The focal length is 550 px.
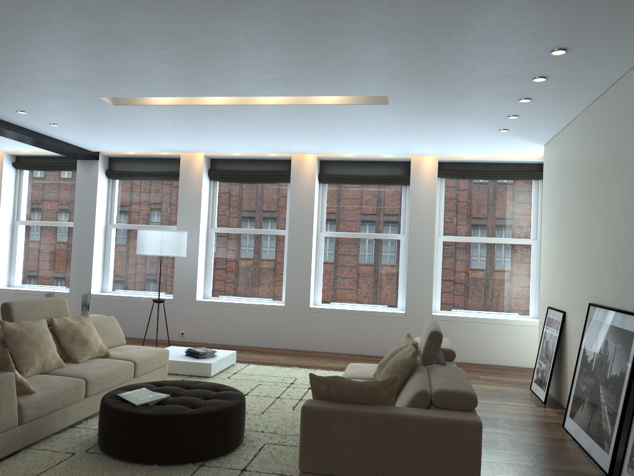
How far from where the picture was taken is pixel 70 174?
31.6 feet

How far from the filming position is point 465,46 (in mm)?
3961

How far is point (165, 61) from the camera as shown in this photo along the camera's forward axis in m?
4.54

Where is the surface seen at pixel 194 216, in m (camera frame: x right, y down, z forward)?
(-1.96, -0.34, 8.81)

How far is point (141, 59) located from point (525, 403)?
16.5 ft

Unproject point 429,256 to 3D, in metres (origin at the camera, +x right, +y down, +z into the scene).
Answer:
(1.67, 0.28, 8.15)

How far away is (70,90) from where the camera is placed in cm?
551

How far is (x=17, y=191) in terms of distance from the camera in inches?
383

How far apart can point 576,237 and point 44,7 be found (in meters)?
5.00

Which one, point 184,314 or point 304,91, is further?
point 184,314

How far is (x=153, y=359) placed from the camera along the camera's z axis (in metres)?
5.57

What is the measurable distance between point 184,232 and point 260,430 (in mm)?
4035

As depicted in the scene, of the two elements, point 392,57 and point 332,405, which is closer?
point 332,405

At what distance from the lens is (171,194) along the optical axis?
9286mm

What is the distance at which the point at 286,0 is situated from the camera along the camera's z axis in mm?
3371

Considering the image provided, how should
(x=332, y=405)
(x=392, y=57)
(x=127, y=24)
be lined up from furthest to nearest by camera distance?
(x=392, y=57), (x=127, y=24), (x=332, y=405)

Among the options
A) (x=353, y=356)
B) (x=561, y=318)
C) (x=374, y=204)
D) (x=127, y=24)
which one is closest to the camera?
(x=127, y=24)

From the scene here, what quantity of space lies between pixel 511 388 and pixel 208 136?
196 inches

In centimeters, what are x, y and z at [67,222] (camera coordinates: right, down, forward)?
(-435, -28, 958)

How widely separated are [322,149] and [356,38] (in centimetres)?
399

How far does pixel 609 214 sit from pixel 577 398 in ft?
5.23

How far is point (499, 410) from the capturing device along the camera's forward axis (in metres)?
5.46
